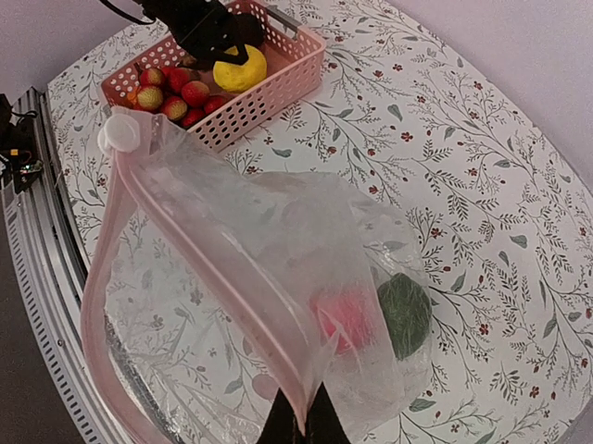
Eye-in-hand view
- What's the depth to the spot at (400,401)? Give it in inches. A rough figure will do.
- It's roughly 12 in from the lens.
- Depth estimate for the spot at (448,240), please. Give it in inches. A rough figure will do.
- Around 14 in.
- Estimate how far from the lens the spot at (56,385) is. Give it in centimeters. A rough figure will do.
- Around 32 cm.
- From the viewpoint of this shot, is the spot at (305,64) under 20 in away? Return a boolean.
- true
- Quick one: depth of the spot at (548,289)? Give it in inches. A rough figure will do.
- Depth: 13 in.
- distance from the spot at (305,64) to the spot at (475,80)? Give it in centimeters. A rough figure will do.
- Around 31 cm, point to point.
